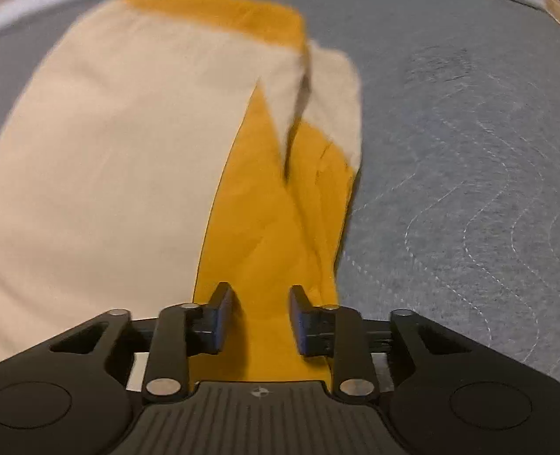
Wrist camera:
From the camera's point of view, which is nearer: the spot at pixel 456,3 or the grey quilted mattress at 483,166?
the grey quilted mattress at 483,166

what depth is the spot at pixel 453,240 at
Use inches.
9.7 in

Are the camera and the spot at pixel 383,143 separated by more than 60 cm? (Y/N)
N

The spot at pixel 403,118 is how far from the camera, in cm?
31.6 cm

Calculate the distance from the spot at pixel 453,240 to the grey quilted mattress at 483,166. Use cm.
10.4 cm

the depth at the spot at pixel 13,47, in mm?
474 mm

